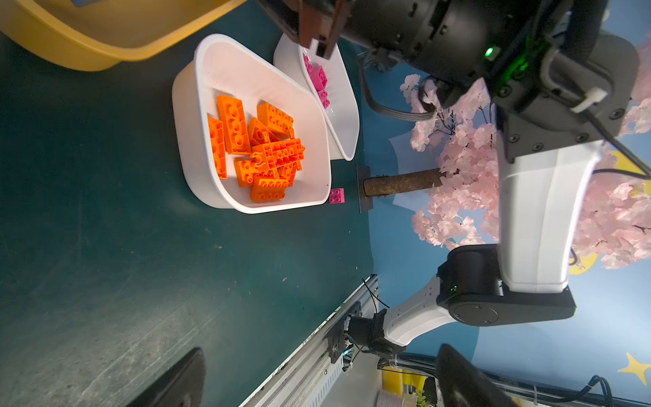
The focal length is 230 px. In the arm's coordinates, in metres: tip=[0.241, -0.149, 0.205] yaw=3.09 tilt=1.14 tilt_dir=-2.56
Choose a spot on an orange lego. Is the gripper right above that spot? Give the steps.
Orange lego: at (229, 105)
Going straight down, the gripper lands at: (116, 304)
Offset right in the image ≈ 0.090 m
Offset up in the image ≈ 0.206 m
Image right, in the arm's axes = (cos(yaw), sin(yaw)) = (cos(3.09), sin(3.09)) = (-0.999, 0.052)
Image up, in the arm's axes = (-sin(yaw), cos(yaw)) = (-0.052, -0.999)
Move = offset right × image right + offset up × image up = 0.090 × (-0.999, 0.052) + 0.206 × (-0.052, -0.999) = (-0.101, -0.201) m
Target = tip + move = (0.241, -0.149) + (-0.101, -0.201) = (0.140, -0.350) m
Distance to move = √((-0.101)² + (-0.201)²) = 0.225 m
Lined up (within 0.02 m)? 0.225 ≥ 0.02, so no
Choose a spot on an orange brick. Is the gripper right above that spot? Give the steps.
Orange brick: at (279, 122)
Going straight down, the gripper lands at: (116, 304)
Offset right in the image ≈ 0.166 m
Offset up in the image ≈ 0.218 m
Image right, in the arm's axes = (cos(yaw), sin(yaw)) = (cos(3.09), sin(3.09)) = (-0.999, 0.052)
Image up, in the arm's axes = (-sin(yaw), cos(yaw)) = (-0.052, -0.999)
Move = offset right × image right + offset up × image up = 0.166 × (-0.999, 0.052) + 0.218 × (-0.052, -0.999) = (-0.177, -0.209) m
Target = tip + move = (0.241, -0.149) + (-0.177, -0.209) = (0.064, -0.358) m
Distance to move = √((-0.177)² + (-0.209)²) = 0.274 m
Lined up (within 0.02 m)? 0.274 ≥ 0.02, so no
